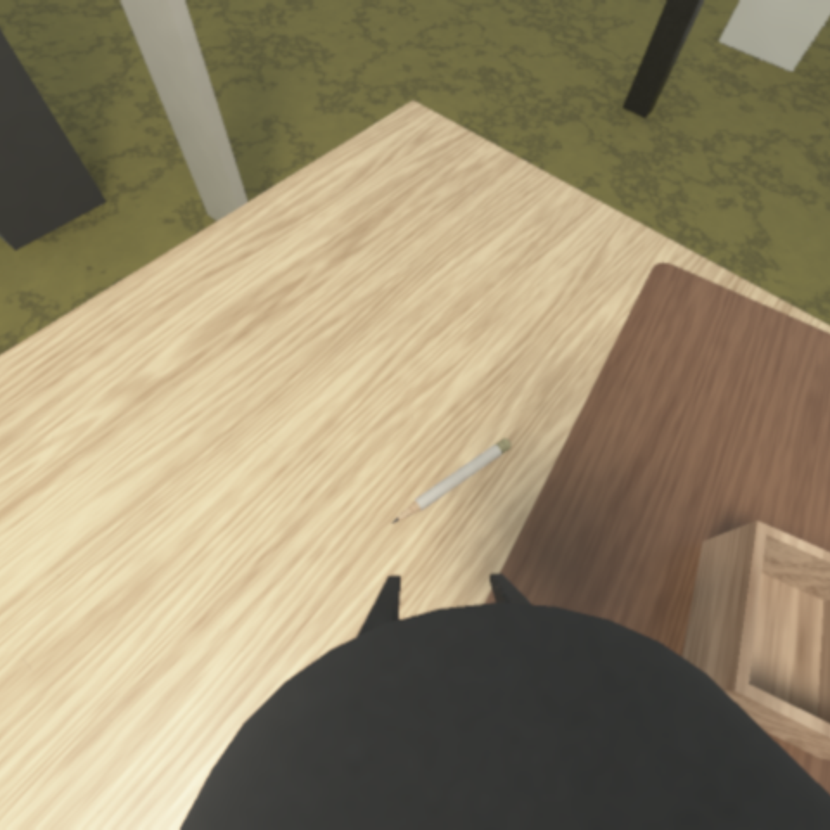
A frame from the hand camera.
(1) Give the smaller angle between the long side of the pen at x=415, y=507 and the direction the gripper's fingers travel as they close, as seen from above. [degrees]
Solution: approximately 35 degrees
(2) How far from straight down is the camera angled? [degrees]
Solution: approximately 28 degrees
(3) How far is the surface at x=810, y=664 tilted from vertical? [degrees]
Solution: approximately 89 degrees
